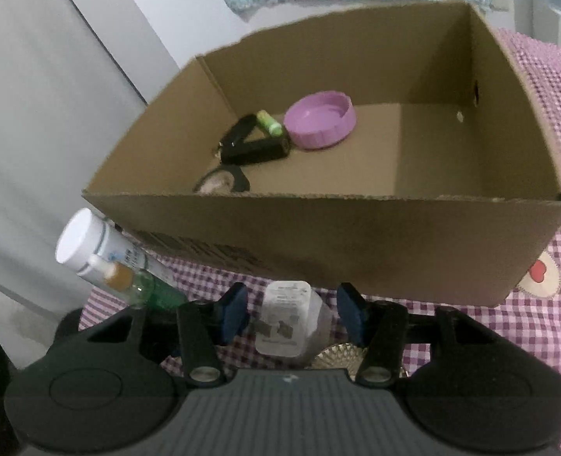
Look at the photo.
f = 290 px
> Camera distance of the brown cardboard box near (326, 235)?
(A) 562 millimetres
(B) 276 millimetres
(C) 136 millimetres
(C) 136 millimetres
> depth of the spot at pixel (98, 353)
(A) 40 millimetres
(B) 93 millimetres
(C) 142 millimetres
(D) 61 millimetres
(D) 61 millimetres
> What depth would a depth sensor at the camera report for the black clip near (254, 148)?
(A) 197 millimetres
(B) 307 millimetres
(B) 307 millimetres
